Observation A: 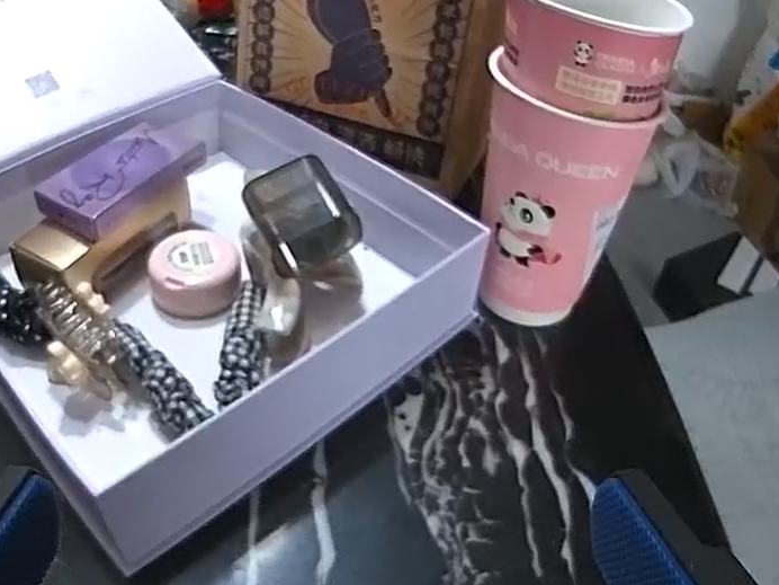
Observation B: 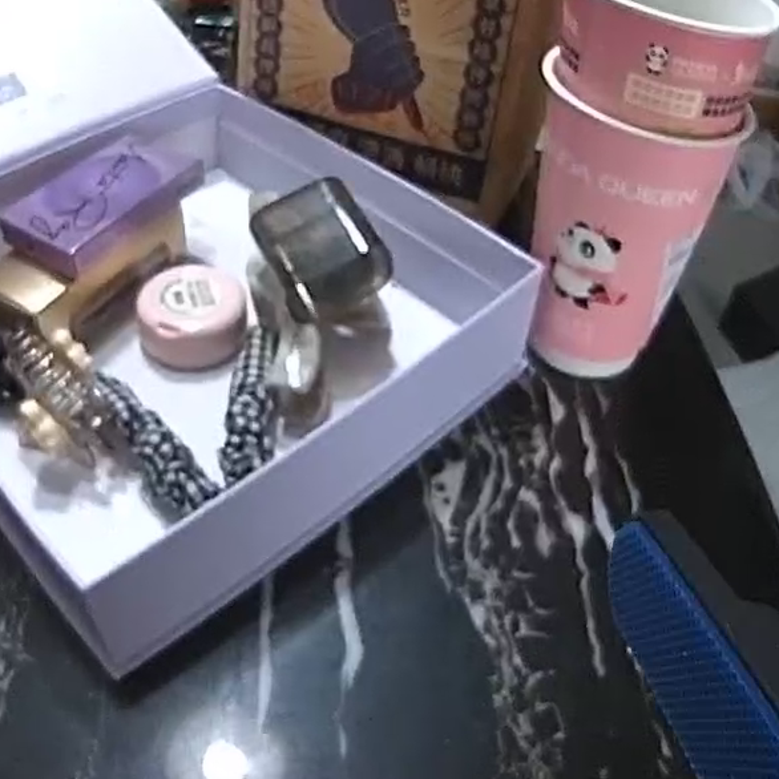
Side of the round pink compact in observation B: left.
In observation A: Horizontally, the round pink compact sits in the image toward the left.
